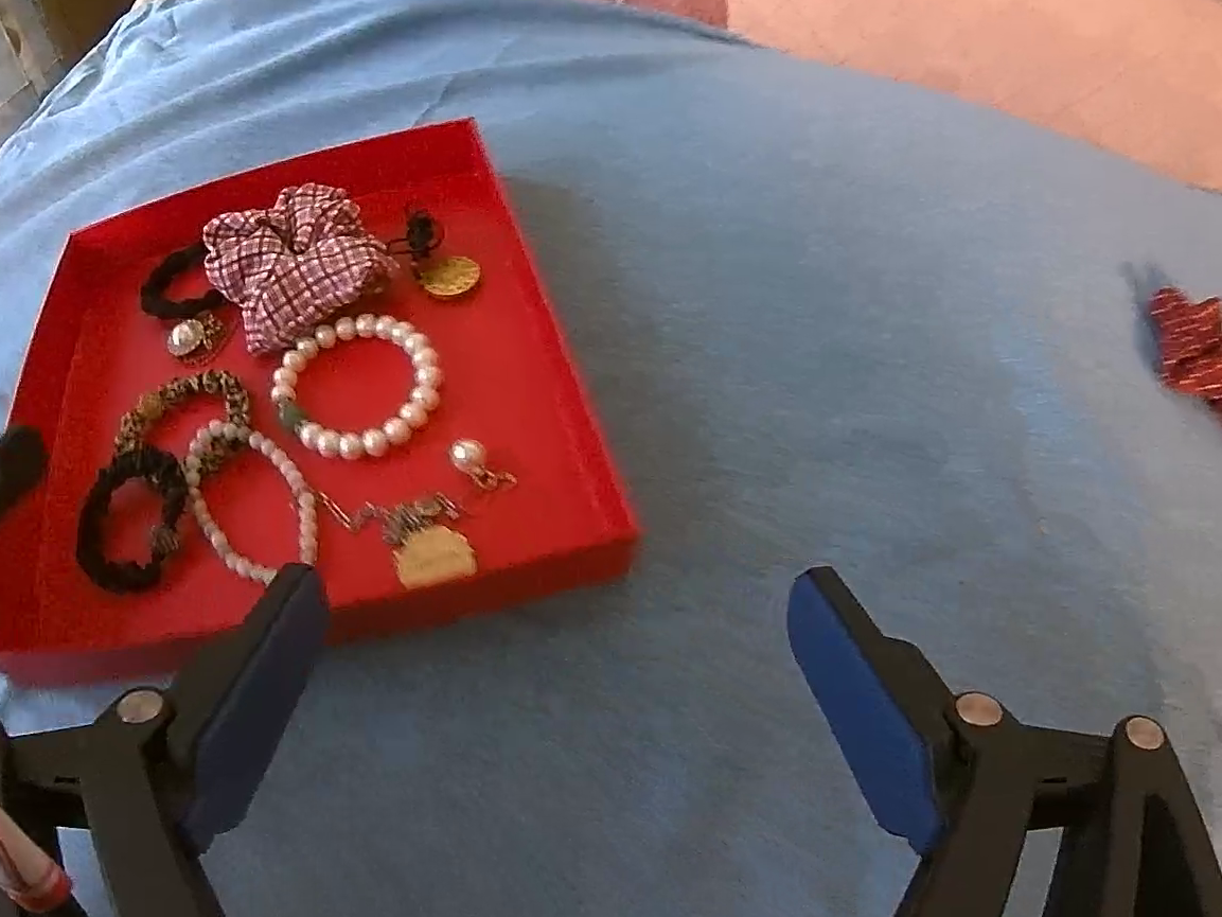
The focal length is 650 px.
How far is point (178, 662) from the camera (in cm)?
16.9
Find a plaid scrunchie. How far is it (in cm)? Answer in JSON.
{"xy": [295, 267], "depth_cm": 24.8}
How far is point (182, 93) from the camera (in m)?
0.41
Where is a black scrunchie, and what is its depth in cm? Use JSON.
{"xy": [130, 522], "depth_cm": 21.2}
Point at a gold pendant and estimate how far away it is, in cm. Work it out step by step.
Position in the image: (435, 559)
Edge pixels: (395, 566), (470, 546)
Span in the image = √((470 − 395)² + (566 − 546)²) = 78 px
Physical span ≈ 2.6 cm
Distance from the camera = focal length × physical span / span in the image = 650 × 2.6 / 78 = 21.7 cm
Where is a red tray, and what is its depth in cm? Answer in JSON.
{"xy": [549, 394], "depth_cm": 24.8}
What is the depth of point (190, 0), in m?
0.54
